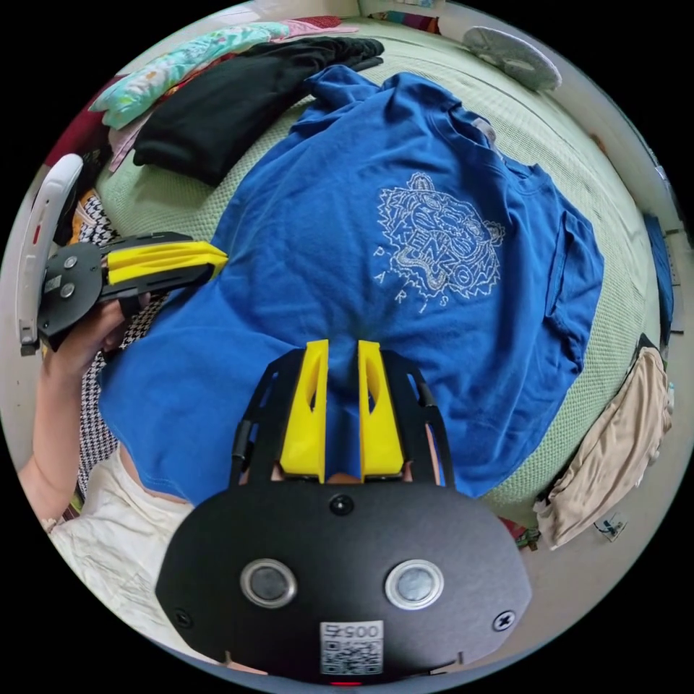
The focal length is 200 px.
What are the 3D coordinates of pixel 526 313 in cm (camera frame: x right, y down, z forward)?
(16.7, -3.4, 14.4)

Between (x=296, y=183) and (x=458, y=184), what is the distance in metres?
0.163

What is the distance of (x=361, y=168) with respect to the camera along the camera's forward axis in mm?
149

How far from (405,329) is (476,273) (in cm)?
9.0

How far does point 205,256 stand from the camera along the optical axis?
0.504 ft

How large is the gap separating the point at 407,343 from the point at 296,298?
9.8cm

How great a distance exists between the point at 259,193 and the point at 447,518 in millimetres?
256

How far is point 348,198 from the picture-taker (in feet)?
0.498

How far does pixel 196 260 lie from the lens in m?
0.147

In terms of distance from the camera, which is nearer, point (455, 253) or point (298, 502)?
point (298, 502)

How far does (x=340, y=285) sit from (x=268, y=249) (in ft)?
0.242

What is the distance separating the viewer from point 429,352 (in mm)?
156

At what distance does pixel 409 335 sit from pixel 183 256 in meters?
0.216

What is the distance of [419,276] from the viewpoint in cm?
15.5

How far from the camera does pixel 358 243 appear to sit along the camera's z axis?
0.508 ft

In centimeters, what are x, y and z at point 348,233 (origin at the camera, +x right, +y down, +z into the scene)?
(0.0, -9.8, 15.4)

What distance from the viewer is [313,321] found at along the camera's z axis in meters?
0.164

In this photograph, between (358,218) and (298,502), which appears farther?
(358,218)

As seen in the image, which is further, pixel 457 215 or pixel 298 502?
pixel 457 215

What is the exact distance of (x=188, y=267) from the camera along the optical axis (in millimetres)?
142

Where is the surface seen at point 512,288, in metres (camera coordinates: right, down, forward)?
(0.155, -0.058, 0.149)
